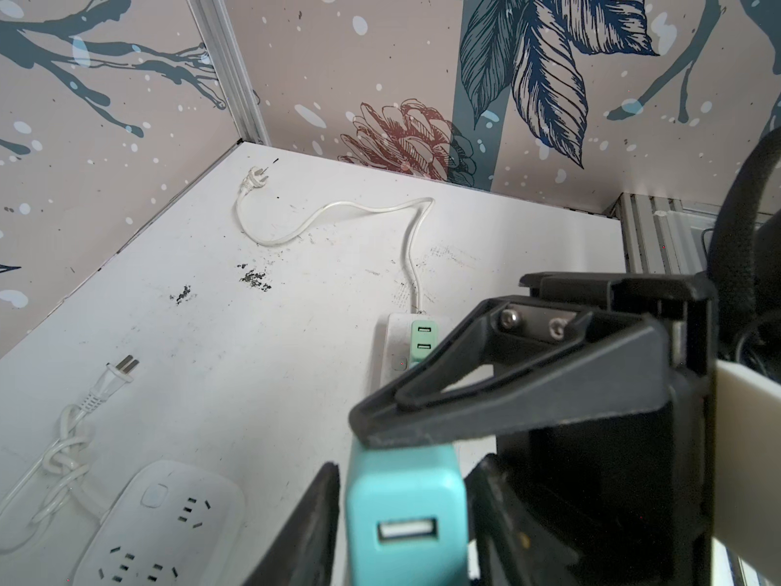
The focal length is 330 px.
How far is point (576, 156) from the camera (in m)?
0.54
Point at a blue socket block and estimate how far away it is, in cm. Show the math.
Location: (405, 491)
Edges: (345, 512), (466, 512)
Apparent size = 466 - 345 = 121 px
Real size ~ 2.5 cm
Distance = focal length * real size / apparent size = 330 * 2.5 / 121 = 6.8 cm
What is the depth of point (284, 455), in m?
0.32
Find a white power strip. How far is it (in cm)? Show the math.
Location: (164, 540)
Edges: (109, 513), (225, 562)
Apparent size = sqrt((225 - 109)**2 + (562 - 513)**2) = 126 px
Real size ~ 10.4 cm
Distance = focal length * real size / apparent size = 330 * 10.4 / 126 = 27.2 cm
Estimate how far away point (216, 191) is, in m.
0.57
